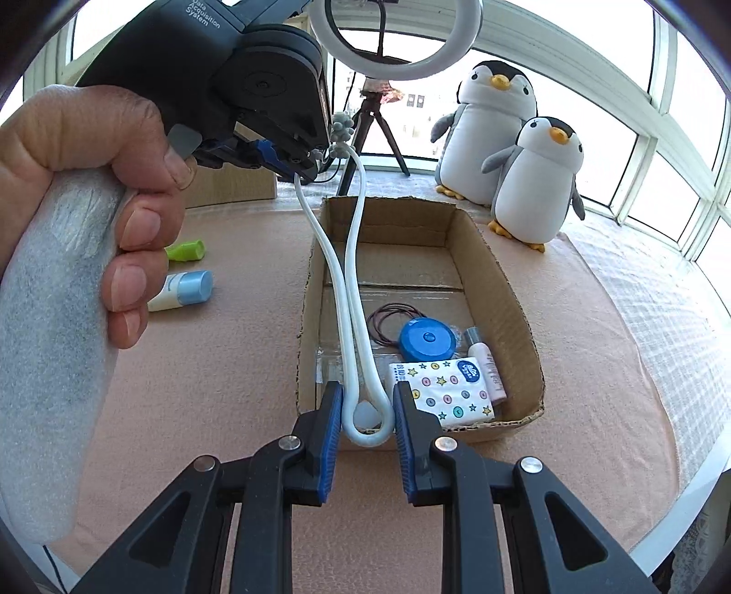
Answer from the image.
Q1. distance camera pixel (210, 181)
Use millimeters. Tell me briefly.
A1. Estimated at 373 mm.

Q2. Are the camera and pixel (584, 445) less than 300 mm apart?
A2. yes

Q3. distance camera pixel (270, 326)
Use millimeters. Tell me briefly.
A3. Around 255 mm.

